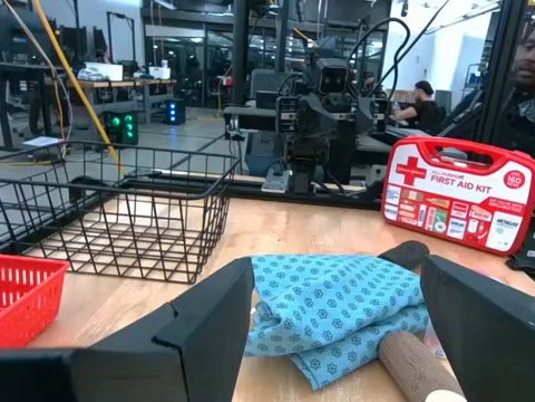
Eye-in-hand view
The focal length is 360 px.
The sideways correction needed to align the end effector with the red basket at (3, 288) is 31.1 cm left.
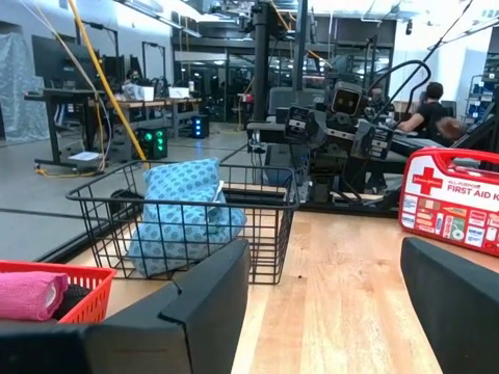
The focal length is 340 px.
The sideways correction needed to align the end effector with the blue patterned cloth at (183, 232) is 15.5 cm left.
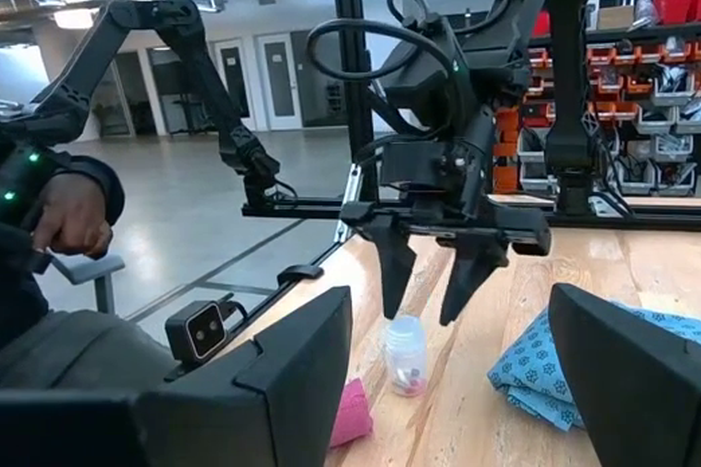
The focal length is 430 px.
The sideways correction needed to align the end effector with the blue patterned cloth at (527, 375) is 7.8 cm right.
